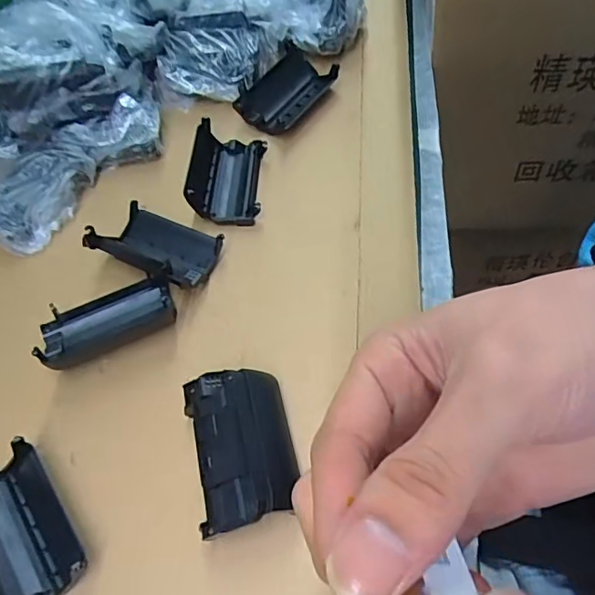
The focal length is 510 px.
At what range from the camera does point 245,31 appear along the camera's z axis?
0.37m

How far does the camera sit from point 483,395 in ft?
0.40

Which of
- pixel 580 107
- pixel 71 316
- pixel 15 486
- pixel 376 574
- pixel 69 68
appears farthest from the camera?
pixel 580 107

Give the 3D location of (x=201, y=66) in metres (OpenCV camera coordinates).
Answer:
(-0.069, -0.166, 0.367)

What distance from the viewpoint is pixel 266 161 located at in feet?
1.19

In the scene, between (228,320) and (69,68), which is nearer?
(228,320)

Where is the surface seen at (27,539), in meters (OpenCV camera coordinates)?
(-0.122, 0.110, 0.231)

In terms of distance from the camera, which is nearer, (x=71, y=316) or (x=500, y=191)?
(x=71, y=316)

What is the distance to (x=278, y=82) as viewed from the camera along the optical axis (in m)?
0.38

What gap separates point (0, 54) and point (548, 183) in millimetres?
451

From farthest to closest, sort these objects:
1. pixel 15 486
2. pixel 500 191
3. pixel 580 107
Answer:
pixel 500 191
pixel 580 107
pixel 15 486

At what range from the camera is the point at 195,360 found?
0.912ft

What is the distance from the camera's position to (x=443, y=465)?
0.390 ft

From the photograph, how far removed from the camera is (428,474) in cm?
11.8

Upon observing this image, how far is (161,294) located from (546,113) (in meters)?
0.34

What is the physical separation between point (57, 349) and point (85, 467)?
68mm

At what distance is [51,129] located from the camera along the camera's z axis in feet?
1.15

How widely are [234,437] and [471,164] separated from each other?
355 mm

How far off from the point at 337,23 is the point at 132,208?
0.21 meters

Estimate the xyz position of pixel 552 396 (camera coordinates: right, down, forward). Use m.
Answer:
(0.060, 0.023, 0.120)

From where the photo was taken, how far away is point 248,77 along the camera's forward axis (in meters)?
0.37

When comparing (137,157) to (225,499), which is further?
(137,157)

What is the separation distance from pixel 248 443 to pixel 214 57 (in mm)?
280
